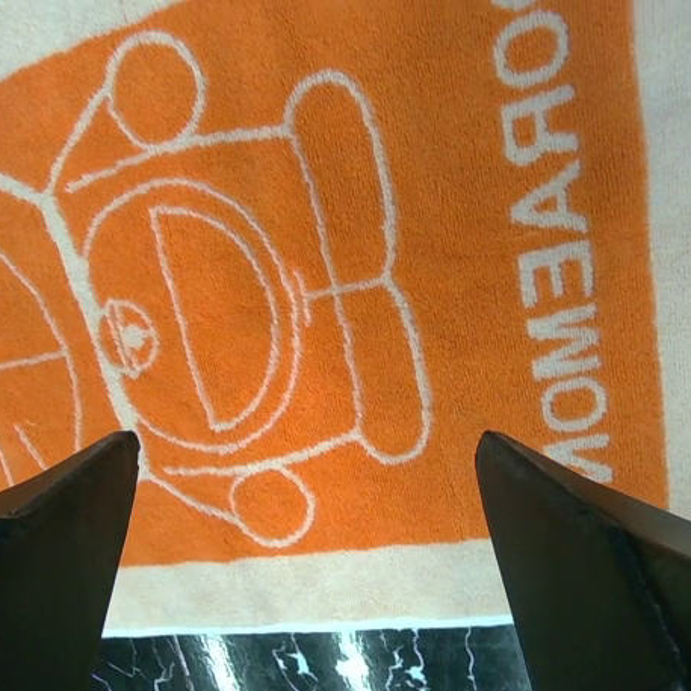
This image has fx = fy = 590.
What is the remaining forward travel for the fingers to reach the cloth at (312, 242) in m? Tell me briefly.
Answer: The along-axis distance from the fingertips to the cloth at (312, 242) works out to 0.122 meters.
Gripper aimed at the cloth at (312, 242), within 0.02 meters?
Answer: No.
